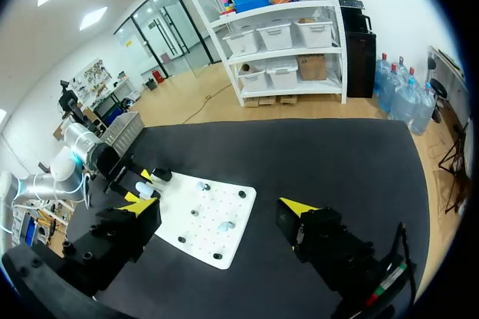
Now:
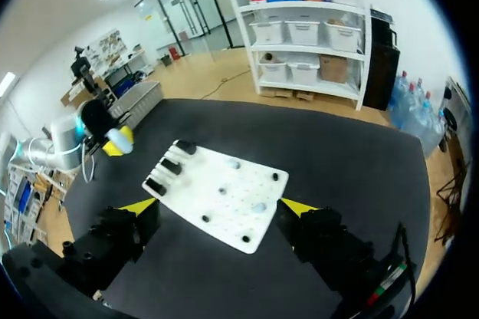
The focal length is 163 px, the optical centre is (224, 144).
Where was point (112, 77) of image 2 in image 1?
[100, 108]
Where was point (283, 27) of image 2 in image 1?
[256, 35]
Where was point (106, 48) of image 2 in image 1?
[92, 79]
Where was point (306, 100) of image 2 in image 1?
[290, 104]
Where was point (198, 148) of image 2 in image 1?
[173, 174]
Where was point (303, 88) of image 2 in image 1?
[286, 92]
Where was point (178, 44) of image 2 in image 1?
[160, 67]
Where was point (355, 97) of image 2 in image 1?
[338, 91]
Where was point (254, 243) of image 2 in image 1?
[227, 259]
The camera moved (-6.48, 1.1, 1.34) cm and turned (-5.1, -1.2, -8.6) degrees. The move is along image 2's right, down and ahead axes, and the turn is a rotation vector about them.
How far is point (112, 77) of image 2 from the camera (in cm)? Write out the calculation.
In image 1: (100, 108)
Lens distortion: too large to triangulate
Estimated depth ≈ 302.2 cm
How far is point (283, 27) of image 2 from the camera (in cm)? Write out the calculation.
In image 1: (256, 35)
Lens distortion: too large to triangulate
Estimated depth ≈ 110.5 cm
